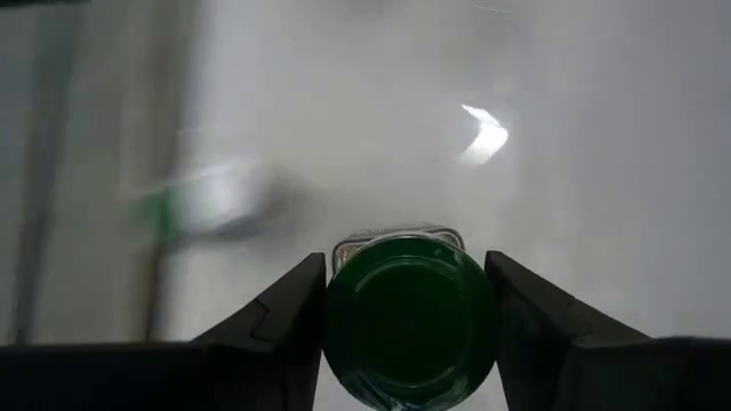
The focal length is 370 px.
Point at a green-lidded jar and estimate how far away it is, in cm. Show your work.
Position in the image: (412, 327)
Edges: (326, 318), (497, 318)
Span in the image = 497 - 326 = 171 px
True span ≈ 4.1 cm
Distance from the camera = focal length * true span / span in the image = 370 * 4.1 / 171 = 8.9 cm
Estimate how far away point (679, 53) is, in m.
0.30
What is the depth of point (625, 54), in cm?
31.3
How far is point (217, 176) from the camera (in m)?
0.39
